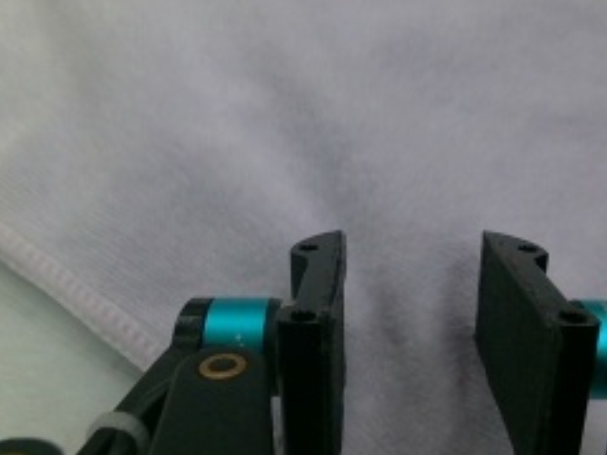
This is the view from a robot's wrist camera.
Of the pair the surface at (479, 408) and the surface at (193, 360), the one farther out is the surface at (479, 408).
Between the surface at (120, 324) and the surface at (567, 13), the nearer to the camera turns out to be the surface at (120, 324).
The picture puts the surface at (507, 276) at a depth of 8.5cm.
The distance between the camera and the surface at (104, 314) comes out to 12.1cm.
